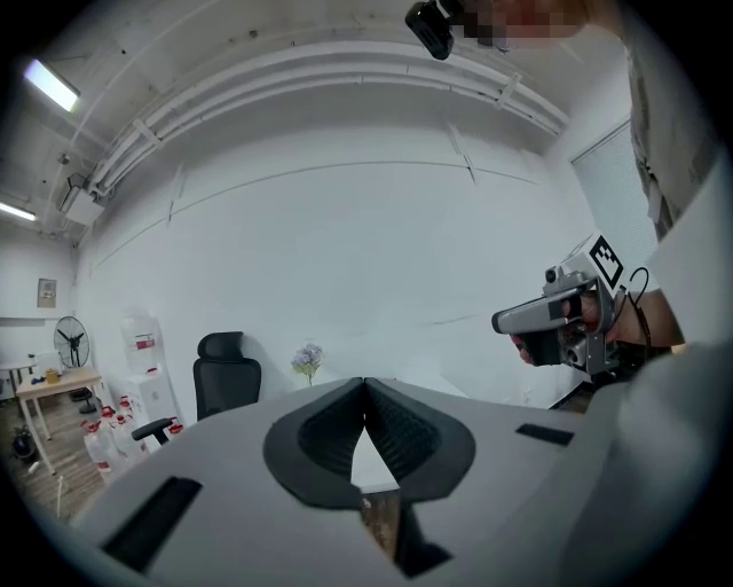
The distance between the lens and pixel (x=448, y=208) is 98.4 centimeters.
Between pixel (x=302, y=362) and pixel (x=417, y=358), the nearer to the camera turns out to be pixel (x=302, y=362).
As the crow flies, pixel (x=466, y=175) to pixel (x=397, y=222) is 71.0 centimeters.
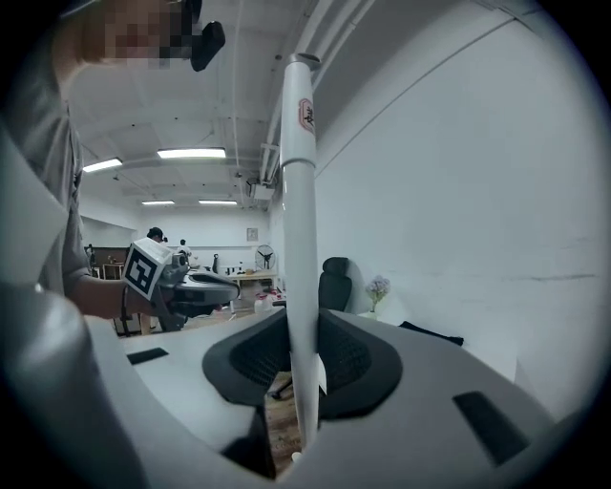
The distance between the lens and pixel (x=380, y=257) is 88.6 centimeters.
Between pixel (x=258, y=213) and pixel (x=251, y=193), the nearer to the camera turns out to be pixel (x=251, y=193).
As the crow flies, pixel (x=197, y=234) to pixel (x=258, y=213) is 271.8 centimeters.
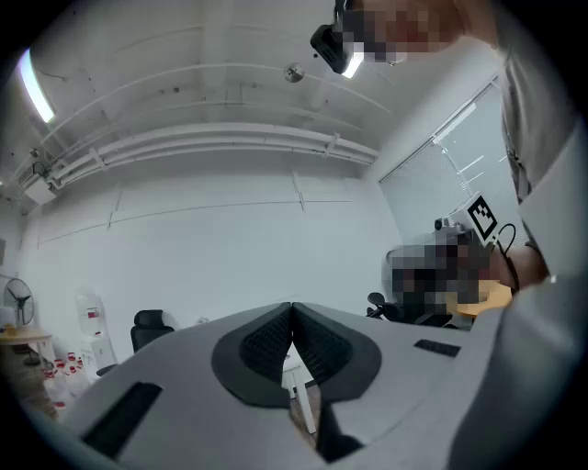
The distance between the lens and pixel (x=375, y=167) is 191.6 centimeters.
As the crow flies, pixel (x=197, y=220) to pixel (x=243, y=202) is 52.9 centimeters.
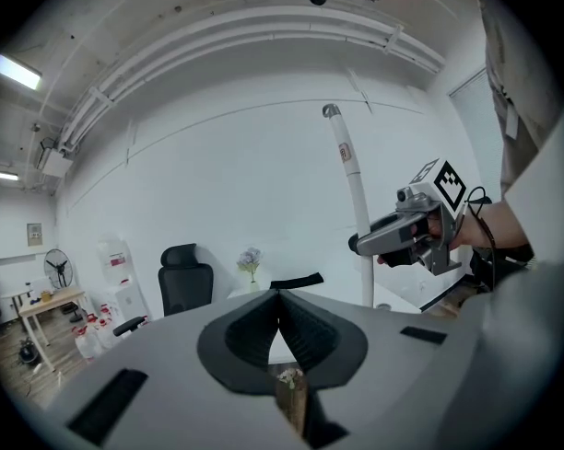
The distance between the lens and pixel (x=192, y=190) is 94.0 centimeters.
As the crow flies, pixel (x=374, y=128) to pixel (x=192, y=190) is 157.4 centimeters.
